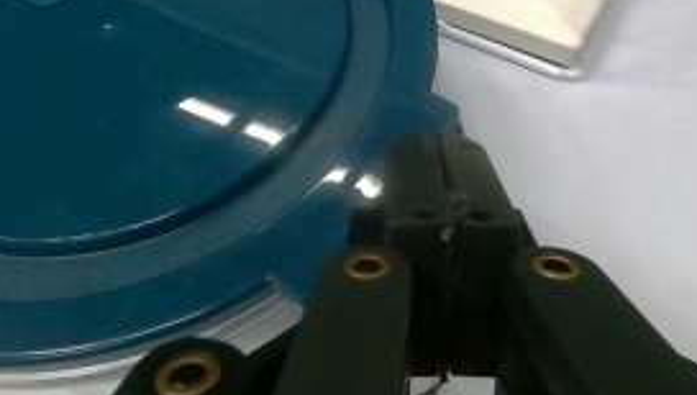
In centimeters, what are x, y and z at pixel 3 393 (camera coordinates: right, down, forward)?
(-9.3, 5.3, 15.9)

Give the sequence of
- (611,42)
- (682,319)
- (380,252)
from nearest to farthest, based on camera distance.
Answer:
(380,252), (682,319), (611,42)

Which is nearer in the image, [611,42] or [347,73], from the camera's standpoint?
[347,73]

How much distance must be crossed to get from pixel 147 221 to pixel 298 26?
56 mm

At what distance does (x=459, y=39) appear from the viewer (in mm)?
208

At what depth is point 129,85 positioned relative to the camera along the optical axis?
0.117 meters

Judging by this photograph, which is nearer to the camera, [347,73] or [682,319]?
[347,73]

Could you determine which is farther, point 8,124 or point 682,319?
point 682,319

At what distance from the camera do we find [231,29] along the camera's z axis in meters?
0.126

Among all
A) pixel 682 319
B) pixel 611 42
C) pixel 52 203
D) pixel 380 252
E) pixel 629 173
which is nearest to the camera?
pixel 380 252

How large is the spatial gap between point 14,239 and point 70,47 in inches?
1.98

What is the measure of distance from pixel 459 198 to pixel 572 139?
123 mm

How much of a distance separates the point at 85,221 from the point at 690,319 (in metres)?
0.155

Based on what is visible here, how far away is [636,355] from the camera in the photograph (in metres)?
0.055

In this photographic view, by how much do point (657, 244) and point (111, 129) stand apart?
6.01 inches

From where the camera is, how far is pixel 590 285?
0.066 m

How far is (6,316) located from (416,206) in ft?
0.216

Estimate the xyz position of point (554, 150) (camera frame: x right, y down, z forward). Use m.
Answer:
(0.070, -0.016, 0.184)

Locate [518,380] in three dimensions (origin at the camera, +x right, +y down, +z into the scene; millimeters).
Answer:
(22, 23, 72)

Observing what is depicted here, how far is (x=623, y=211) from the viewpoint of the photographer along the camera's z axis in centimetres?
17.1

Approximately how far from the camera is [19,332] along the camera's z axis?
0.088 m

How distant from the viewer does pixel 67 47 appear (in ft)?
0.414

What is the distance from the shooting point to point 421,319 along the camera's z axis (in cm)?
7.7
